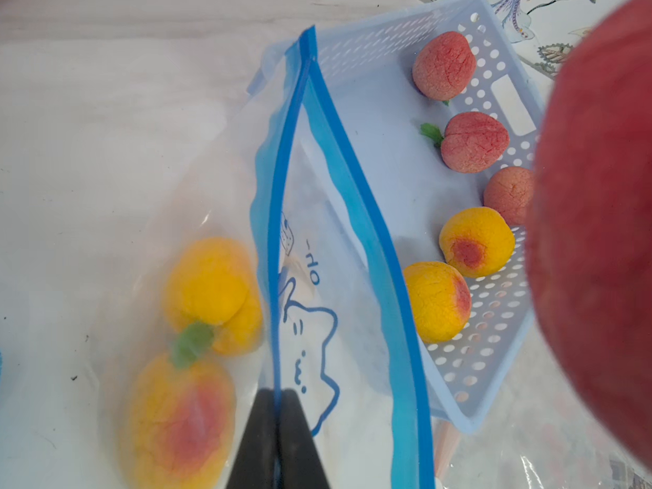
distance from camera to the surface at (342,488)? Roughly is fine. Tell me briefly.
From the lens, the surface at (342,488) is about 268mm away.
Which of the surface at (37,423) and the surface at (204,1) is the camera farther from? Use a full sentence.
In terms of distance to the camera, between the surface at (37,423) and the surface at (204,1) the larger belongs to the surface at (204,1).
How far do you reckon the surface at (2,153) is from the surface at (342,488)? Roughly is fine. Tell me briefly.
The surface at (2,153) and the surface at (342,488) are 298mm apart.
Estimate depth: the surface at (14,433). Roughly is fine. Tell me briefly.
The surface at (14,433) lies at roughly 162mm from the camera.
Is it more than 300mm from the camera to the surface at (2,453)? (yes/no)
No.
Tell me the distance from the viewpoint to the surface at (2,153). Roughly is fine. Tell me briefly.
The camera is separated from the surface at (2,153) by 172mm.
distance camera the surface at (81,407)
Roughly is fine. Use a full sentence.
Judging by eye, the surface at (81,407) is 180mm from the camera.
